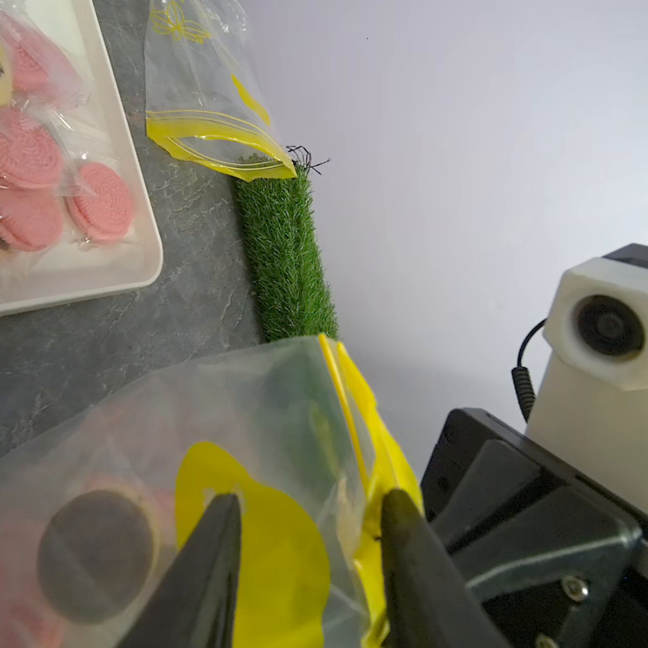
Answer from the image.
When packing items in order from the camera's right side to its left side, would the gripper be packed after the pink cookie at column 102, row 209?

no

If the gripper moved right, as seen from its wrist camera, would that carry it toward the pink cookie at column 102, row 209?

no

